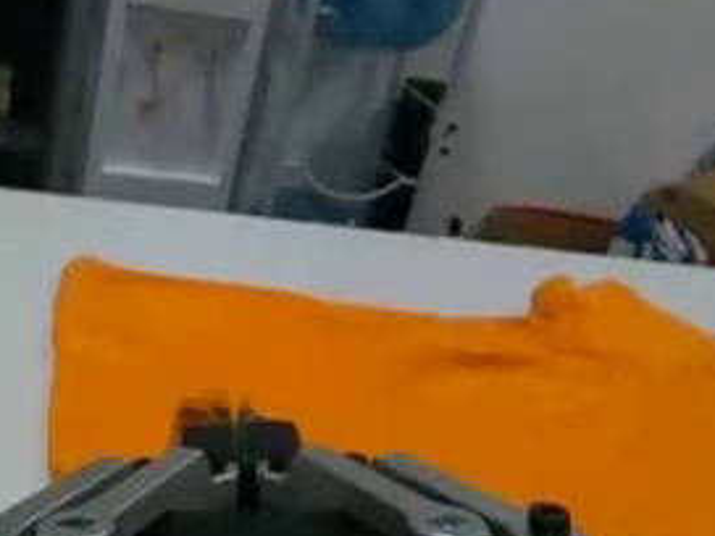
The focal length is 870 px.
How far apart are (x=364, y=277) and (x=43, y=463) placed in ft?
1.004

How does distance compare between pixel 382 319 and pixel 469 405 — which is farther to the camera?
pixel 382 319

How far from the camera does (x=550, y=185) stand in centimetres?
244.9

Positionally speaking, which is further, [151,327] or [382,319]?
[382,319]

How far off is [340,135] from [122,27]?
77.6cm

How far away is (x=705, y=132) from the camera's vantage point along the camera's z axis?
2.536 meters

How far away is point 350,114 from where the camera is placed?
2143 mm

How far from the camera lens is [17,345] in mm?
421

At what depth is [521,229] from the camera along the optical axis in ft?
7.879

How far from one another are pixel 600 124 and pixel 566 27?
30.0cm

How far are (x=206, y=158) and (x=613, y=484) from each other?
1.329 meters

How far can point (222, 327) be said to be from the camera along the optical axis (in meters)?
0.495

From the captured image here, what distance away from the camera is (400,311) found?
0.578 m

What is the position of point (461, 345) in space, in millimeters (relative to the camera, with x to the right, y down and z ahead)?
(60, 47, 550)

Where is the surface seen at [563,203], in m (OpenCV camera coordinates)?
(0.546, -0.179, 2.492)

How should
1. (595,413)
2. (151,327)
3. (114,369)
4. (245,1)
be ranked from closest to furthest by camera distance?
(114,369)
(151,327)
(595,413)
(245,1)

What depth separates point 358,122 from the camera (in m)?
2.160

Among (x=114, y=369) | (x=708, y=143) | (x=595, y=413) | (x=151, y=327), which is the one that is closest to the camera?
(x=114, y=369)

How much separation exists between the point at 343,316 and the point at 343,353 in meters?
0.041

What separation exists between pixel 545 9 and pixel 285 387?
6.360 feet

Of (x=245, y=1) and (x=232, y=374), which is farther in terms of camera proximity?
(x=245, y=1)

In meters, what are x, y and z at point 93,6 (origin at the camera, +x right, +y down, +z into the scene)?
(-0.514, -0.511, 1.606)

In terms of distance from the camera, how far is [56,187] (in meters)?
1.769
